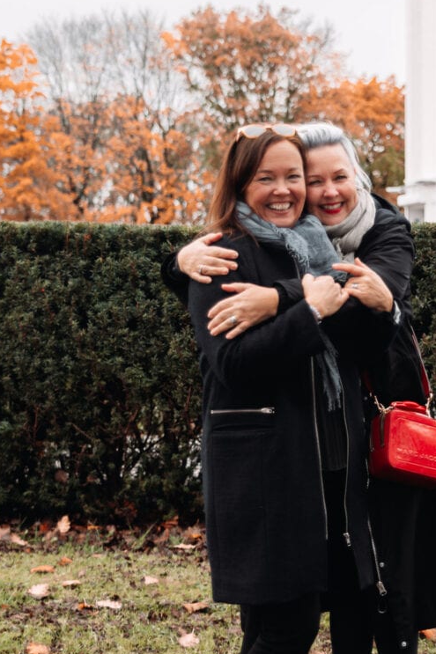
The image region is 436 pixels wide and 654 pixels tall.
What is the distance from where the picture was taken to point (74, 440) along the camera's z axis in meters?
6.87

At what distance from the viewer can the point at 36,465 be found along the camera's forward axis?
695cm

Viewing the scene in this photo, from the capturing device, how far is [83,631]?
5000 millimetres

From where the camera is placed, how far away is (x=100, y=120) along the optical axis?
43.6m

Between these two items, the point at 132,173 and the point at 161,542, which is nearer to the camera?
the point at 161,542

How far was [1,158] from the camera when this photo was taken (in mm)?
37674

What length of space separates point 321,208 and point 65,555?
3.80 m

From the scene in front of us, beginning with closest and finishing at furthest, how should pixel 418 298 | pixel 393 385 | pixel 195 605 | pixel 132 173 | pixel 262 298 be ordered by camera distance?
pixel 262 298 → pixel 393 385 → pixel 195 605 → pixel 418 298 → pixel 132 173

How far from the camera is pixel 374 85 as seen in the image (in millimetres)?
41470

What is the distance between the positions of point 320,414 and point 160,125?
4021 centimetres

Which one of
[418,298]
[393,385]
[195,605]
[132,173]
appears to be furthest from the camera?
[132,173]

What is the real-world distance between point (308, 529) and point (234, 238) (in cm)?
89

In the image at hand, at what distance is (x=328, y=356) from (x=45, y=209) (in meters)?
38.0

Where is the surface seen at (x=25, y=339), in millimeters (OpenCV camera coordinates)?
(-1279, 82, 6816)

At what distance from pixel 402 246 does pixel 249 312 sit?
72cm

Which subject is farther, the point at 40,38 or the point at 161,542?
the point at 40,38

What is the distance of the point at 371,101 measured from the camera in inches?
1614

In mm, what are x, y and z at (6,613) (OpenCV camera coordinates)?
(-1079, 1464, 5245)

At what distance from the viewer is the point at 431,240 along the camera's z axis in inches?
257

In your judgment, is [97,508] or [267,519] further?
[97,508]

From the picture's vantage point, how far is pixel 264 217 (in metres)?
3.08

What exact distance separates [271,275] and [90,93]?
143ft

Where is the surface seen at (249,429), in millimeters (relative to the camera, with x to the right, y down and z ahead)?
(92, 298, 2937)
